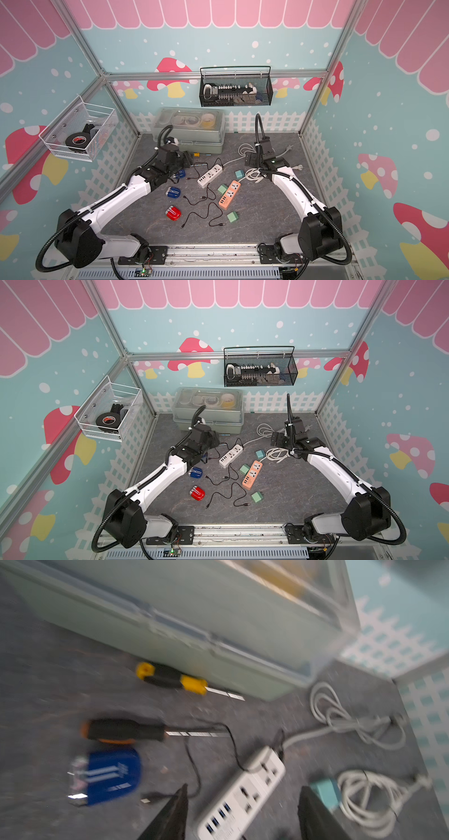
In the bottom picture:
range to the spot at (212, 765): 304 mm.
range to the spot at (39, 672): 275 mm.
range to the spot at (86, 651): 304 mm.
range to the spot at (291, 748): 369 mm.
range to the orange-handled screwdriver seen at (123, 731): 257 mm.
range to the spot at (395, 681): 654 mm.
